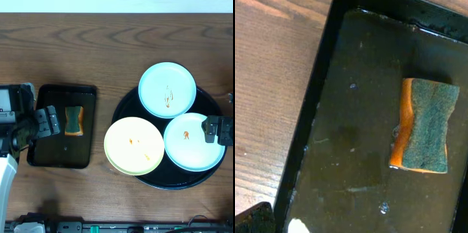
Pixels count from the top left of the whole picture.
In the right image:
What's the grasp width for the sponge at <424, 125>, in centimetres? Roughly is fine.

roughly 5 centimetres

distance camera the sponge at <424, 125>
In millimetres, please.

roughly 232 millimetres

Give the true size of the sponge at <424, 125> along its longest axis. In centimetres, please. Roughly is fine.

roughly 9 centimetres

